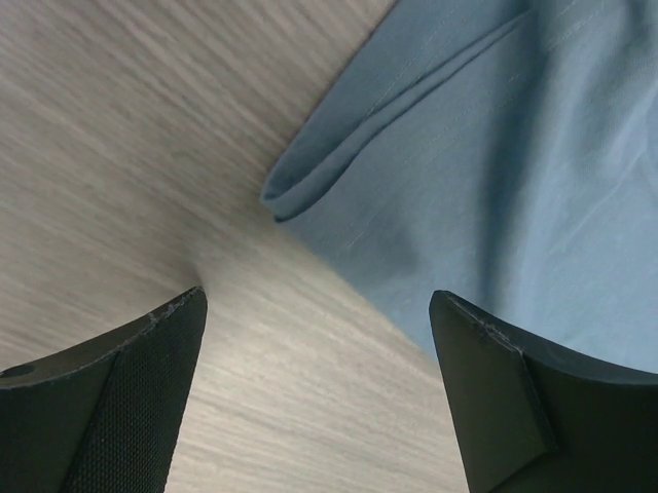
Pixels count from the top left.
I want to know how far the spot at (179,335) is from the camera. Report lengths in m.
Roughly 0.122 m.
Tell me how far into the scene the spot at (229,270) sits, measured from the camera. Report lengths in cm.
Roughly 15.1 cm.
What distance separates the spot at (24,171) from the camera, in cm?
Roughly 11.9 cm.
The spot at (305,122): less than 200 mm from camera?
Yep.
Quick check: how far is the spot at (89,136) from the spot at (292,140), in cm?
Roughly 6.2 cm.
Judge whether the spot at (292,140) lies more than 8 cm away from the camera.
Yep.
